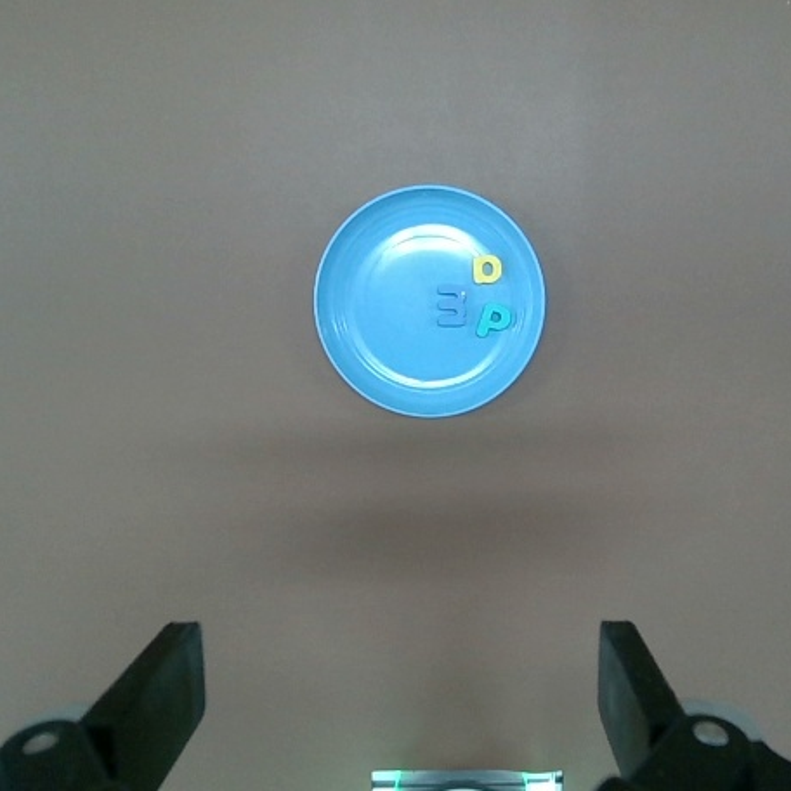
In the end effector frame, the vertical misalignment between the approach axis and the blue plate near <431, 283> is 111 mm up.
The blue plate near <431, 283> lies ahead of the gripper tips, along the gripper axis, by 434 mm.
